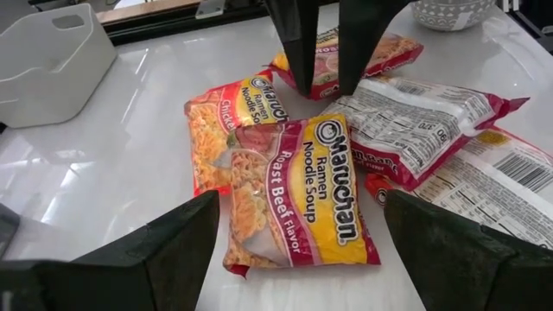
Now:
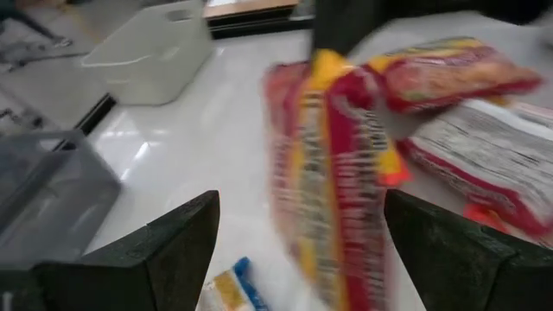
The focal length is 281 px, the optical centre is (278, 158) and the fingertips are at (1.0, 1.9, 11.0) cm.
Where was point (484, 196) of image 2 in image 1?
[376, 163]
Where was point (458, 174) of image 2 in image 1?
[355, 147]
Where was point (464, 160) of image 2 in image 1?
[359, 134]
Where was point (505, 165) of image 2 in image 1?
[388, 133]
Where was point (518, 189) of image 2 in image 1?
[398, 152]
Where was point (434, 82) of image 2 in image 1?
[335, 66]
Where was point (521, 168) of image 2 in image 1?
[400, 134]
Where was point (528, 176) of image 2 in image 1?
[405, 140]
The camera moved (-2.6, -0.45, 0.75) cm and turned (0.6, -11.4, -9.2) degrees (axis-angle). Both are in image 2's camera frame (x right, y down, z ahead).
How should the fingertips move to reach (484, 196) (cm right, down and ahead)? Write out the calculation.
Same point in image 1: (376, 163)
Lens distortion: small
With the camera's turn undone = (376, 163) rotated by (-0.6, 11.4, 9.2) degrees = (442, 188)
Shift in x = 442 - 484 = -42 px
Pixels from centre = 442 - 278 = 164 px
Depth = (focal length * move right - pixels from centre * move ahead) / shift = (281 * (-2.6) - 164 * 0.75) / (-42) = (-730.6 - 123) / (-42) = -853.6 / (-42) = 20.3 cm
Right of the camera: about 15.1 cm
Down from the camera: about 2.8 cm
Offset = (right, down, depth) - fingertips = (15.1, 2.8, 20.3) - (1.0, 1.9, 11.0) = (14.1, 0.9, 9.3) cm
Would closing now pinch that exact spot? no
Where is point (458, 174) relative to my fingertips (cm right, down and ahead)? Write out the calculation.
Same point in image 1: (355, 147)
Lens distortion: small
With the camera's turn undone = (355, 147) rotated by (-0.6, 11.4, 9.2) degrees = (420, 167)
Shift in x = 420 - 458 = -38 px
Pixels from centre = 420 - 278 = 142 px
Depth = (focal length * move right - pixels from centre * move ahead) / shift = (281 * (-2.6) - 142 * 0.75) / (-38) = (-730.6 - 106.5) / (-38) = -837.1 / (-38) = 22.0 cm
Right of the camera = (x - centre x) * depth / focal length = (458 - 278) * 22.0 / 281 = 14.1 cm
Down from the camera = (y - centre y) * depth / focal length = (174 - 158) * 22.0 / 281 = 1.3 cm
Offset = (right, down, depth) - fingertips = (14.1, 1.3, 22.0) - (1.0, 1.9, 11.0) = (13.1, -0.6, 11.0) cm
Would closing now pinch that exact spot? no
